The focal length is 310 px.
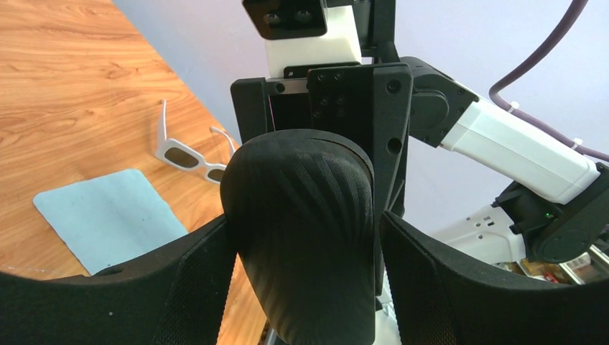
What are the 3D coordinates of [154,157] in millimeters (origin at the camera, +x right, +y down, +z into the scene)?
(-228, -27, 453)

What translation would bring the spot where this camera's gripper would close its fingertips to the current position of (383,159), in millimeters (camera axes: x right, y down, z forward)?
(42, -27, 25)

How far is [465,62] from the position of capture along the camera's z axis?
0.599 m

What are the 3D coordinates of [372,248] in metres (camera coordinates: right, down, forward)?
(0.025, 0.029, 0.125)

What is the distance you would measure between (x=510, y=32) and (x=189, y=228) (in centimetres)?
65.0

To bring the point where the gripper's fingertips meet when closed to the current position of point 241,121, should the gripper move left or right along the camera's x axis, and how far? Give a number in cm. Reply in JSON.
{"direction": "left", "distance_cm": 4.1}

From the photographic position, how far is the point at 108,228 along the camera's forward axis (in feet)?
1.095

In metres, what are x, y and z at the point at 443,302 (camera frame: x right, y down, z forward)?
(0.032, 0.030, 0.074)

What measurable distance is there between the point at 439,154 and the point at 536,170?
353mm

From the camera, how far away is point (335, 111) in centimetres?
18.4

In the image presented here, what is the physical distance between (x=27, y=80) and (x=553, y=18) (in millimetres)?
810

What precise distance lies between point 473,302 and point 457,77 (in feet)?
2.122

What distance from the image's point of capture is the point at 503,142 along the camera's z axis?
0.300 metres

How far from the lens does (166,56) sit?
680 millimetres

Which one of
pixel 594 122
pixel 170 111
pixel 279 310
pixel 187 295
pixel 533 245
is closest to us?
pixel 187 295

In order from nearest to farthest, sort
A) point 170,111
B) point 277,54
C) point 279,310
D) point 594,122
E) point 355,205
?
point 355,205 < point 279,310 < point 277,54 < point 170,111 < point 594,122

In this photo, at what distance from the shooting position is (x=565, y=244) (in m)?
0.345

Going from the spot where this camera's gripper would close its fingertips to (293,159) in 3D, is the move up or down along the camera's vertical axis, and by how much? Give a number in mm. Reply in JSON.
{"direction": "up", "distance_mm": 24}

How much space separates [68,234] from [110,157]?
0.123 metres

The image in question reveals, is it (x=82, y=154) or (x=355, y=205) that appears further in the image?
(x=82, y=154)

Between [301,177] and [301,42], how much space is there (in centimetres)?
11.4

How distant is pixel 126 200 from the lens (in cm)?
37.3

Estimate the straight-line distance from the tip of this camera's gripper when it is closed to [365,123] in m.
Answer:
0.066

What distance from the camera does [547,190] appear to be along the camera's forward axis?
0.328 metres

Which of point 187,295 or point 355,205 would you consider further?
point 355,205

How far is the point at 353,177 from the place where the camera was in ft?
0.359

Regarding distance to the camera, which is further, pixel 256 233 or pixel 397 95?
pixel 397 95
